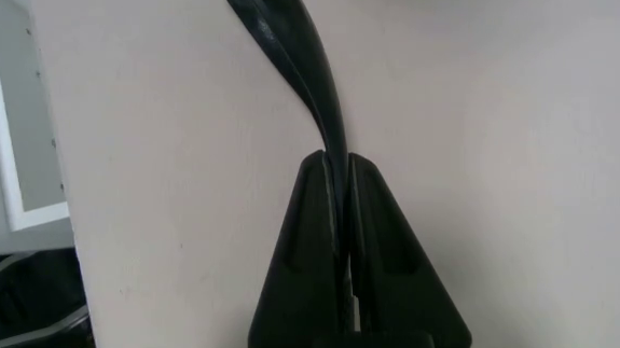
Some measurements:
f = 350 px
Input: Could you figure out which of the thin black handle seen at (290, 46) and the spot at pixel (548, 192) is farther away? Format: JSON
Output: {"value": "spot at pixel (548, 192)"}
